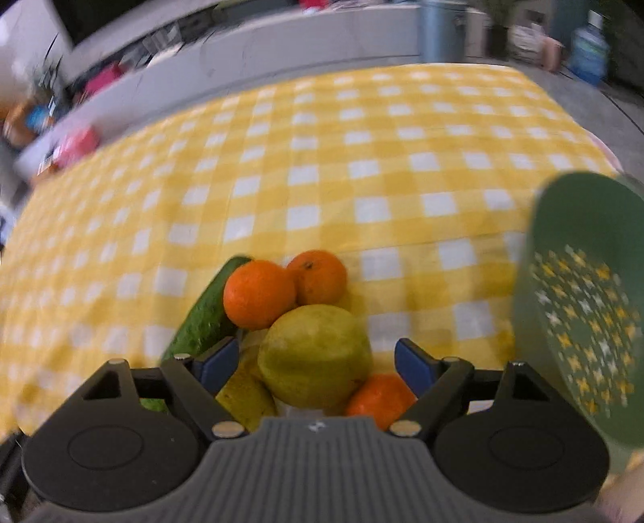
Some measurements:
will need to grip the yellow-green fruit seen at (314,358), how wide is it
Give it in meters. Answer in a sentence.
In reality, the yellow-green fruit seen at (314,358) is 0.062m wide.
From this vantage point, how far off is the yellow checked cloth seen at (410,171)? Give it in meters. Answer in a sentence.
Relative to the camera, the yellow checked cloth seen at (410,171) sits at a depth of 0.270m.
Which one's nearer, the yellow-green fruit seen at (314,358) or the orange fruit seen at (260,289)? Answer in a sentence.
Between the yellow-green fruit seen at (314,358) and the orange fruit seen at (260,289), the lens is nearest to the yellow-green fruit.
